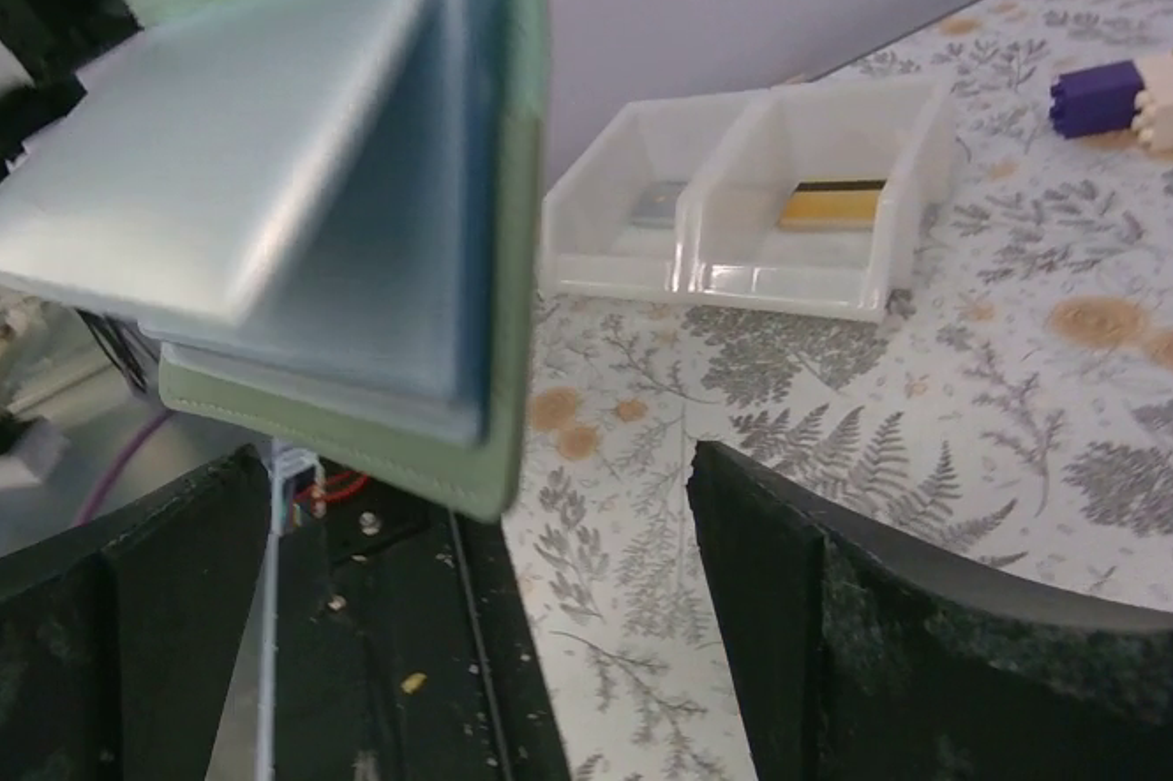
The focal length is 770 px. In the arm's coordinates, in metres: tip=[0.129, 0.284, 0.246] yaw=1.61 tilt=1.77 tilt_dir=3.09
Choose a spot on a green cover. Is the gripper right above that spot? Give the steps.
Green cover: pixel (463, 476)
Spot straight below the gripper: (479, 460)
Error right in the picture ≈ 0.007 m, after correcting for the viewing angle (in raw pixels, the point is left of the landing spot)
Error up in the picture ≈ -0.028 m
Picture right, in the arm's axes = (cos(yaw), sin(yaw)) = (cos(1.61), sin(1.61)) = (-0.039, 0.999)
Picture up, in the arm's axes = (-sin(yaw), cos(yaw)) = (-0.999, -0.039)
Move = error right * picture right + error up * picture up = 0.007 * (-0.039, 0.999) + (-0.028) * (-0.999, -0.039) = (0.028, 0.008) m
Target = tip + move = (0.129, 0.284) + (0.028, 0.008) = (0.157, 0.292) m
Distance to move = sqrt(0.028^2 + 0.008^2) = 0.029 m
Lined up (within 0.02 m)? 0.029 >= 0.02, so no
